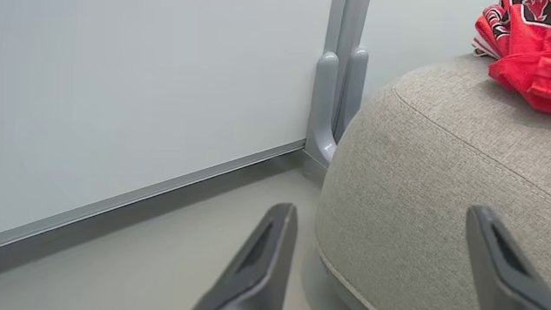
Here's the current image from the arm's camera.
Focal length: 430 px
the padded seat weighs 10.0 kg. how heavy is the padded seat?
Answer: the padded seat weighs 10.0 kg.
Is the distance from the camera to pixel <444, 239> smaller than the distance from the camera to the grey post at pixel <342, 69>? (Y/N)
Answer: Y
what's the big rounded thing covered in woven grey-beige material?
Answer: it looks like a padded pouf or ottoman.
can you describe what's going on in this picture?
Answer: a gripper's two dark fingers reach in from the bottom, toward a rounded grey-beige upholstered seat with red, black and white cloth on top. behind it are pale panels with grey upright supports, above a plain light floor.
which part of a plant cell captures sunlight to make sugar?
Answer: the chloroplast
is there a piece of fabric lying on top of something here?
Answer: yes, there's some bunched-up fabric resting on top of the rounded seat.
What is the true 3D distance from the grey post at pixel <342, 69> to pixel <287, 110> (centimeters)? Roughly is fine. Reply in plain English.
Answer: The distance is about 12 centimetres.
